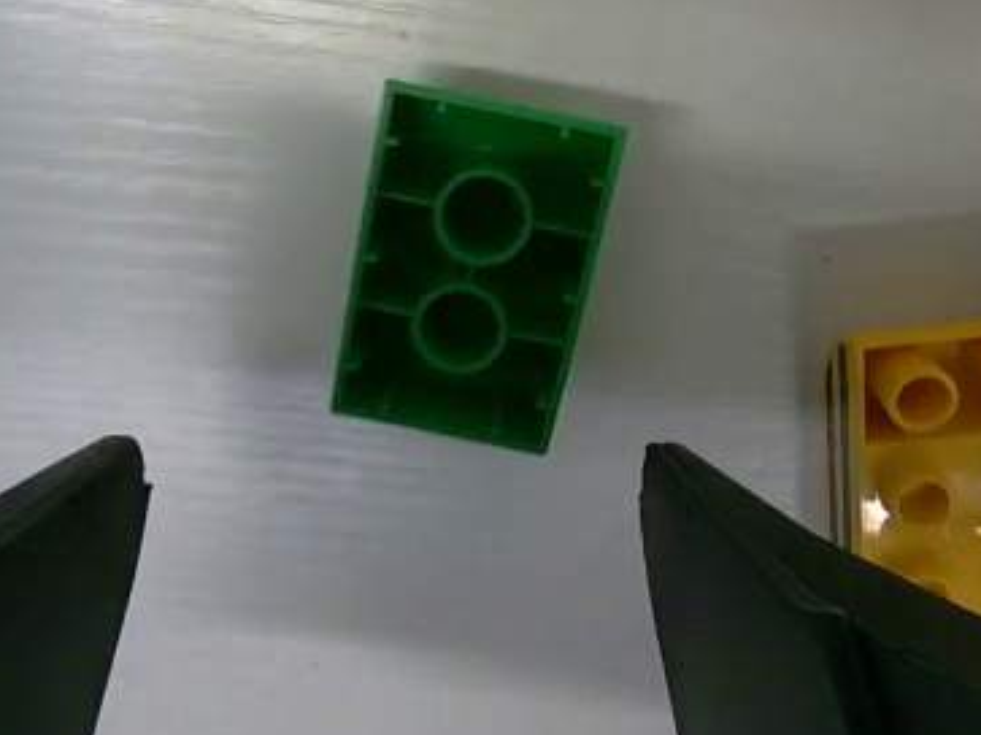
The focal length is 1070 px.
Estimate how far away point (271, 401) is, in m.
0.176
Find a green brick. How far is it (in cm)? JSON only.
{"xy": [487, 209], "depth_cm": 14.5}
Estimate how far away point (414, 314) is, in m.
0.146
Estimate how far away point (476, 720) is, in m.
0.194
